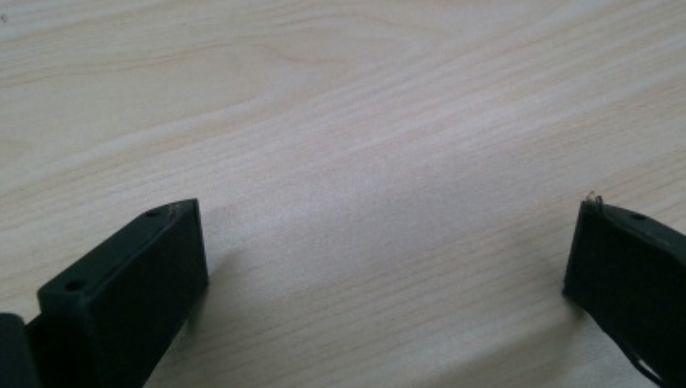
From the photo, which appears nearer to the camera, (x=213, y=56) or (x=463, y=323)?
(x=463, y=323)

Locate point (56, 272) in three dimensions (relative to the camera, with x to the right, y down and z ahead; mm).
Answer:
(-77, 21, 102)

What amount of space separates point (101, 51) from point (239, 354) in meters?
0.122

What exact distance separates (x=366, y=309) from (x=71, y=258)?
8.1cm

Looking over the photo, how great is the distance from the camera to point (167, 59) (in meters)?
0.137

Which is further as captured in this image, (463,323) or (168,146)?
(168,146)

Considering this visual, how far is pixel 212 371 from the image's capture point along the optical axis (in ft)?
0.295

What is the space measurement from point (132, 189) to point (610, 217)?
0.121 meters

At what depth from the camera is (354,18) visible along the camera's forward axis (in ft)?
0.470

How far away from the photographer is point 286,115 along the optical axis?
0.123m

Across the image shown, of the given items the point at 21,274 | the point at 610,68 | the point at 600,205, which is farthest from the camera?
the point at 610,68

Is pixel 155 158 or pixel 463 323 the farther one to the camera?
pixel 155 158

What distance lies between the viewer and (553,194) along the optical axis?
106 mm

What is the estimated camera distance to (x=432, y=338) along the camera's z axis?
91mm

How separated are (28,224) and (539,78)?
0.543 feet

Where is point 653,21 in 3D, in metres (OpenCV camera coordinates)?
(0.116, -0.064, 0.137)

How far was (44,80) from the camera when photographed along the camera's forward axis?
0.442ft

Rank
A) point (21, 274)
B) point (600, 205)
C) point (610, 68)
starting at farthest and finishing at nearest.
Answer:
point (610, 68), point (21, 274), point (600, 205)

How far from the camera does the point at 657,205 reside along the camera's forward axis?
0.340ft

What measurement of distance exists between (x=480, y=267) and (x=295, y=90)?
3.19 inches

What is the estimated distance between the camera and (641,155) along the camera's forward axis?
0.365 feet

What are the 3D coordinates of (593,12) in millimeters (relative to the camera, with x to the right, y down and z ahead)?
(95, -69, 140)

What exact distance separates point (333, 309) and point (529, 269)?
5.2cm
